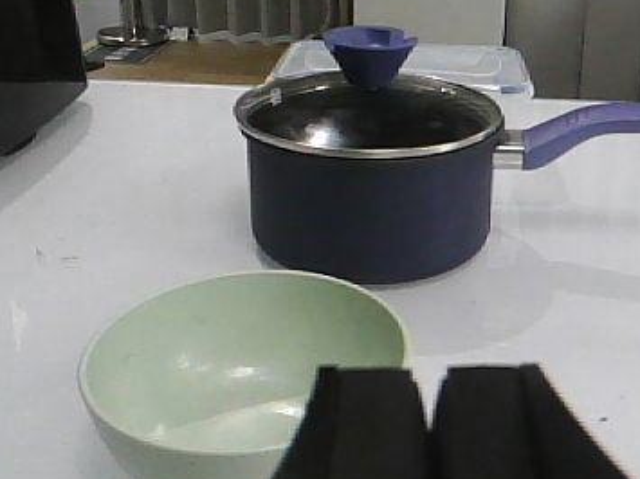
(1) Give me the direct distance from point (137, 472) to the green bowl at (228, 386). Tell me briefly.
Solution: That's roughly 11.2 centimeters.
(2) Find the distance between the green bowl at (228, 386) and the camera. Tell me briefly.
Solution: The camera is 46.2 centimeters from the green bowl at (228, 386).
(3) 20 centimeters — is point (285, 341) closer than that to the camera?
Solution: No.
(4) What's the distance from my viewpoint to point (258, 389)? Tell me briefly.
Solution: I'd say 45.8 centimeters.
(5) Quick one: depth of point (220, 476)? Tell me briefly.
Solution: That's 33.7 centimeters.
